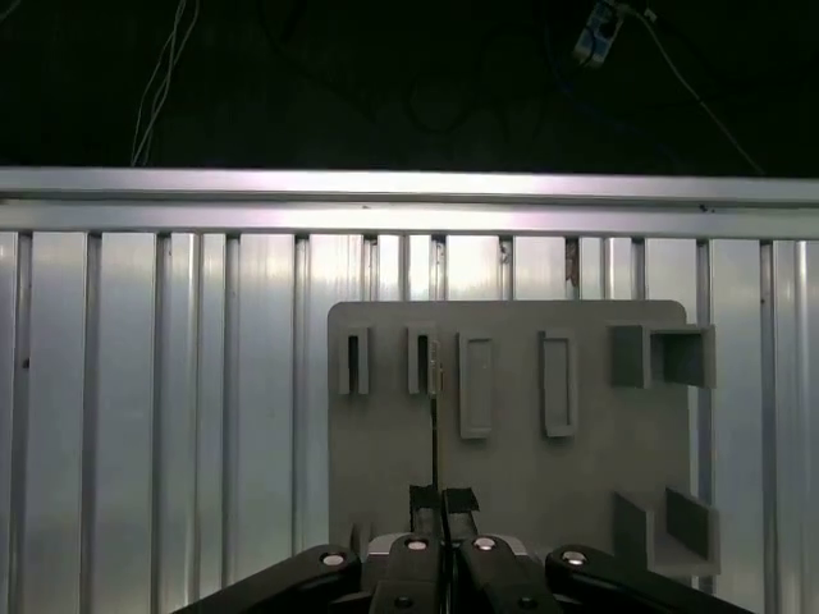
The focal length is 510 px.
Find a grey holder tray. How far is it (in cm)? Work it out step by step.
Location: (564, 399)
Edges: (329, 441), (687, 438)
Span in pixels = √((687 − 329)² + (441 − 438)²) = 358 px
Actual span ≈ 20.6 cm
Distance from the camera = focal length × actual span ÷ span in pixels = 510 × 20.6 ÷ 358 = 29.3 cm
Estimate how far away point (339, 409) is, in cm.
28.6
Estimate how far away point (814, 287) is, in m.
0.305
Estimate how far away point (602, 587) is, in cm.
10.0
